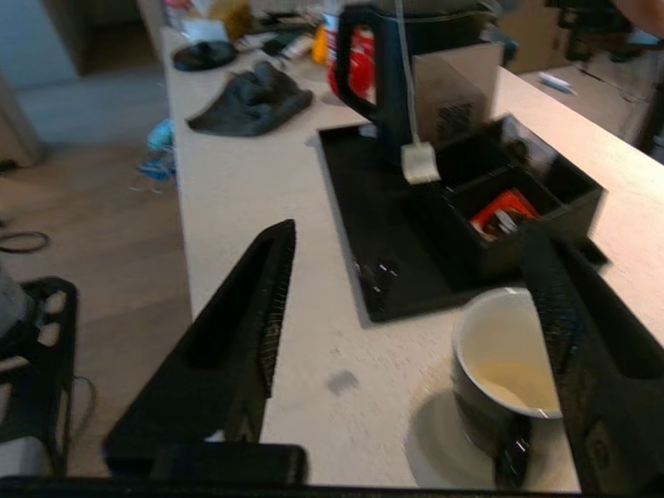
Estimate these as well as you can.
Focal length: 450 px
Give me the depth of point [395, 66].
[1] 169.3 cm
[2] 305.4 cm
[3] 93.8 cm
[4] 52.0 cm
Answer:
[4]
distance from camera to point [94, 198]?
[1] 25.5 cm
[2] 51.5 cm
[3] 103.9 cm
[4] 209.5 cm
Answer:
[4]
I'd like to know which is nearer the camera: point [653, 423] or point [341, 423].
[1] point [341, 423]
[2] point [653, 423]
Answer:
[2]
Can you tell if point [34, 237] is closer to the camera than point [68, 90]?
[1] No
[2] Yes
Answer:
[2]
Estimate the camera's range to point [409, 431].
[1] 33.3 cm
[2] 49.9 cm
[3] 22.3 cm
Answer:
[1]
